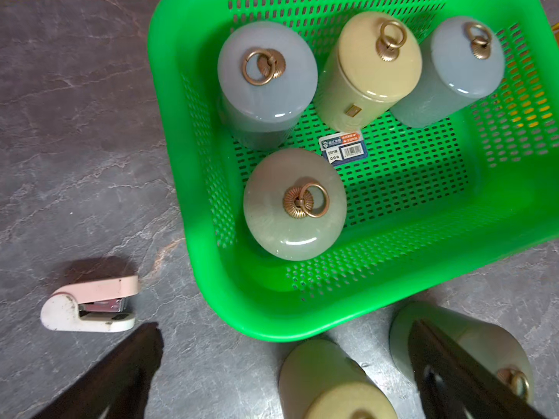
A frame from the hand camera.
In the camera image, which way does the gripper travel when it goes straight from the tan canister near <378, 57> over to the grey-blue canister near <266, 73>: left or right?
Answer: Left.
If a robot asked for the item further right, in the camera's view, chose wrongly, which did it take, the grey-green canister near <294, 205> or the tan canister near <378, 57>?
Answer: The grey-green canister.
